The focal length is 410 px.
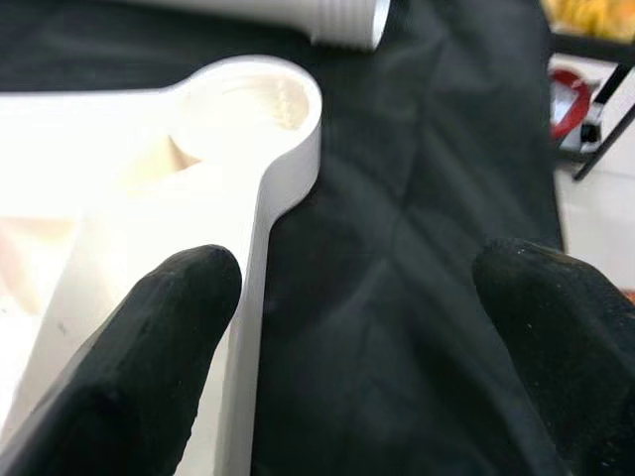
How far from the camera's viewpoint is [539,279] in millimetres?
75

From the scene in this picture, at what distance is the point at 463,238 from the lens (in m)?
0.160

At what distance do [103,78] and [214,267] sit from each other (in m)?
0.166

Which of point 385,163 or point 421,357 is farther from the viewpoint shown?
point 385,163

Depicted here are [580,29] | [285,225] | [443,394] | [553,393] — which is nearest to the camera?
[553,393]

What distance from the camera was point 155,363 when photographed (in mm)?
62

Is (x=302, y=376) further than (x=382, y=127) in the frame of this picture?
No

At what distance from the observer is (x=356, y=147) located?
18.3 centimetres

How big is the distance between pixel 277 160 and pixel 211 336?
80mm

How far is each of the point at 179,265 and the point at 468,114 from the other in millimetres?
173

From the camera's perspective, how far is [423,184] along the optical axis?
17.4 centimetres

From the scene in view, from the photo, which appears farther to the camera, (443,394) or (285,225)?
(285,225)

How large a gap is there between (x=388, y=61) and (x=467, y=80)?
0.044m

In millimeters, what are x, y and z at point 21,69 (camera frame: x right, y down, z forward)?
(-156, -92, 203)

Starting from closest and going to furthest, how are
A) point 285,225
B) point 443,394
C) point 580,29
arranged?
point 443,394 → point 285,225 → point 580,29

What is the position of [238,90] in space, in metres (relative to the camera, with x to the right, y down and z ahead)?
(-0.037, -0.068, 0.173)

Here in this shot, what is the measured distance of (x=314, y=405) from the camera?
124 mm

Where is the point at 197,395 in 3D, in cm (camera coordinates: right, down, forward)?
(-2.5, 3.0, 7.9)

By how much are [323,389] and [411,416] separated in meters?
0.028

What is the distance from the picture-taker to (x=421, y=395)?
0.416ft

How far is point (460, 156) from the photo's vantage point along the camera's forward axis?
0.185 metres

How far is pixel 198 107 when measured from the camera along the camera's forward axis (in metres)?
0.171

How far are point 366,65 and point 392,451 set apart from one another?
18.7 cm
